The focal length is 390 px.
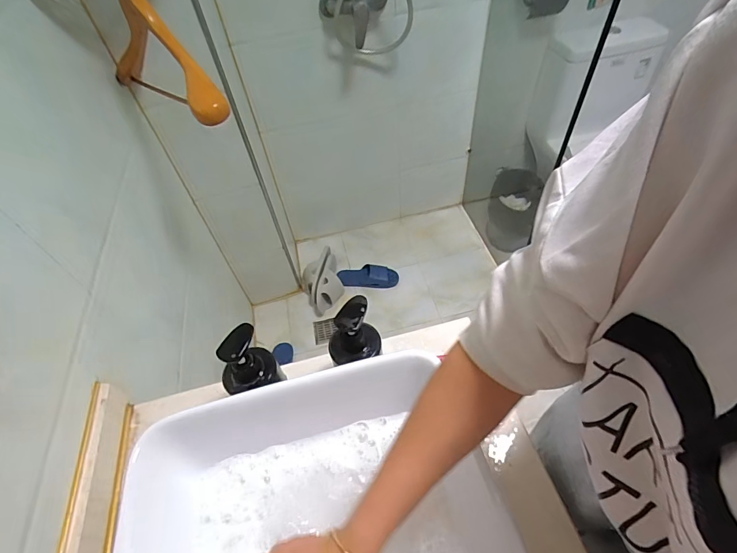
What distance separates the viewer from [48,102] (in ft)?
2.54

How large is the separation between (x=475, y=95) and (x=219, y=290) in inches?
51.41

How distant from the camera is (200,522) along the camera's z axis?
17.51 inches

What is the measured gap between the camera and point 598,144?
0.25 m

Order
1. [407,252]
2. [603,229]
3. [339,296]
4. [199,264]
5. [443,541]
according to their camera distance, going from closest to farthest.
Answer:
1. [603,229]
2. [443,541]
3. [199,264]
4. [339,296]
5. [407,252]

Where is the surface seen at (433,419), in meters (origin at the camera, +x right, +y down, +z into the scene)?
(0.053, 0.117, 0.315)

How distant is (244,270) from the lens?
4.792 feet

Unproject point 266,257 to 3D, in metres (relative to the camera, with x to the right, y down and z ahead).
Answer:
(-0.395, -0.075, 1.492)

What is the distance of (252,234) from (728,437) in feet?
4.54

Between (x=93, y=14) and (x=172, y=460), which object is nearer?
(x=172, y=460)

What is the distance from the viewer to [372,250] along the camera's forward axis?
1817 mm

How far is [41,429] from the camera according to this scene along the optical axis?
0.45 m

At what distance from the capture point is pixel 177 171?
109.3 cm

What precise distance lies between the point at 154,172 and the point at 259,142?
0.49 meters

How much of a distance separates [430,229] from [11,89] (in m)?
1.54

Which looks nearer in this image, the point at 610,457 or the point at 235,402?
the point at 610,457

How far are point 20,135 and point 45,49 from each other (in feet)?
0.68

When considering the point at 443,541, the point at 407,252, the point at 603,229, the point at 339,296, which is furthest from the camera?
the point at 407,252

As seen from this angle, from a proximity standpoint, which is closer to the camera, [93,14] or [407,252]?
[93,14]

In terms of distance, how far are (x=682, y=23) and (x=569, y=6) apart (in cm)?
44.1

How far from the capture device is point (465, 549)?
0.41m

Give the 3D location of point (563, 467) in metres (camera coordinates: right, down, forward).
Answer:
(0.247, 0.242, 0.489)

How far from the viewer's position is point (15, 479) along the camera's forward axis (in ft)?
1.33
